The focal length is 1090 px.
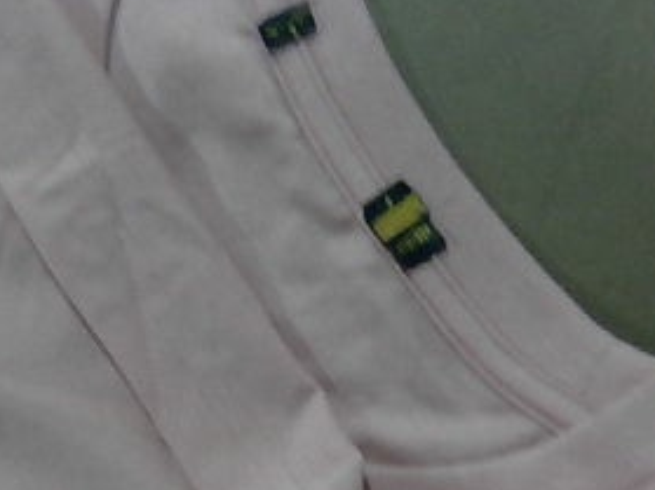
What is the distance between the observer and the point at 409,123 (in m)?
0.237

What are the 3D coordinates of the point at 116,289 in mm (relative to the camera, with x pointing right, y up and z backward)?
(-48, -10, -244)

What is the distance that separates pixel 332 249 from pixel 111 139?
56 mm

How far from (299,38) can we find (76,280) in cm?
7.4

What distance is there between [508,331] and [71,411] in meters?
0.100

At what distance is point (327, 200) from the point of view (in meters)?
0.239

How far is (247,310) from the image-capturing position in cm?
24.0

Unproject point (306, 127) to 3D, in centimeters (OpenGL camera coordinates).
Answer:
(-0.5, 2.6, -24.0)

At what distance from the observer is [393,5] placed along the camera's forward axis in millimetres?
240

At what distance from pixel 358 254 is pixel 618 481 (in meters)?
0.073

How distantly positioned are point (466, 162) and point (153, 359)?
82mm

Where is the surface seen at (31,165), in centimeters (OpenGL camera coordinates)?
(-6.8, 1.8, -24.7)

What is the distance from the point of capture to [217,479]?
0.239 meters

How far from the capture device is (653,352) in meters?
0.230

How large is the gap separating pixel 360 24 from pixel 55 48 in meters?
0.069

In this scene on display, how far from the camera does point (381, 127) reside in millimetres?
238

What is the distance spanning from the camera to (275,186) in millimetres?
241

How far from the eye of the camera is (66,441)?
0.244m
